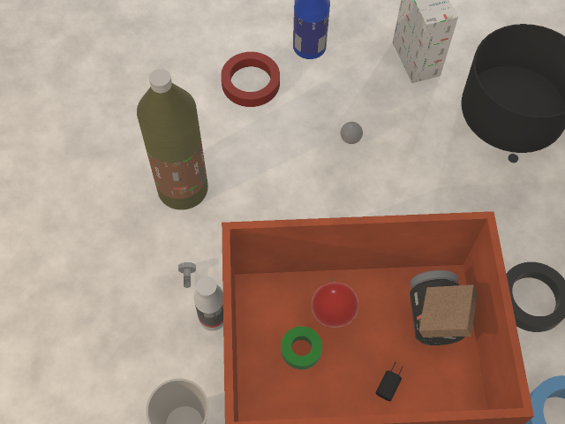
(1) For this image, determine the depth of the charger at (388,385). [m]
Solution: Roughly 1.19 metres.
(2) Depth reading at pixel (173,420)? [m]
Solution: Roughly 1.18 metres.
(3) Between the bottle at (173,142) and the box at (424,36), what's closest to the camera?
Solution: The bottle.
